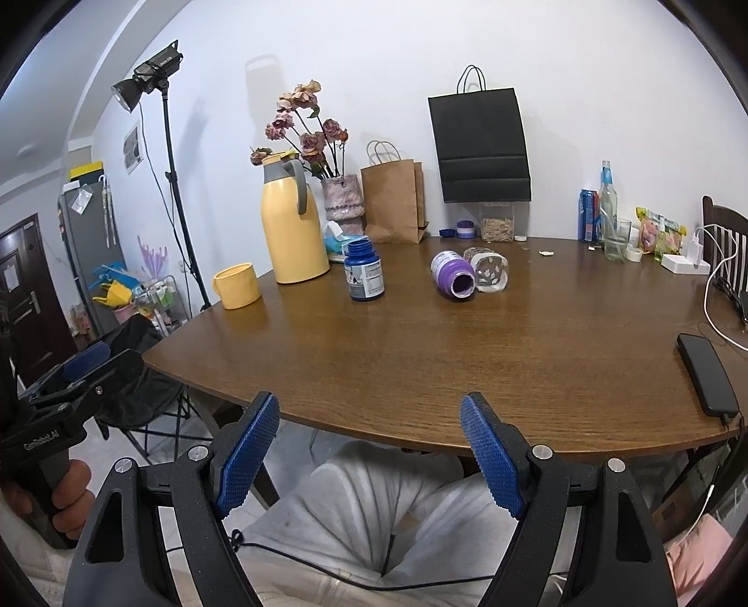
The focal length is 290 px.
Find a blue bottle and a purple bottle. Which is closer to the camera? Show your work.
Blue bottle: pixel (362, 262), depth ≈ 46.6 cm
Purple bottle: pixel (453, 272), depth ≈ 42.2 cm
Compare the depths: 42.2 < 46.6
Closer to the camera: purple bottle
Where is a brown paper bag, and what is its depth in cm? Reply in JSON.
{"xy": [393, 186], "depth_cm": 81.6}
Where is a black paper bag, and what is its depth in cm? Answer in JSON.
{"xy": [479, 136], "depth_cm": 60.1}
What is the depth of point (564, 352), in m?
0.285
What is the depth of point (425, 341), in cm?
35.3
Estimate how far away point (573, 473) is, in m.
0.061
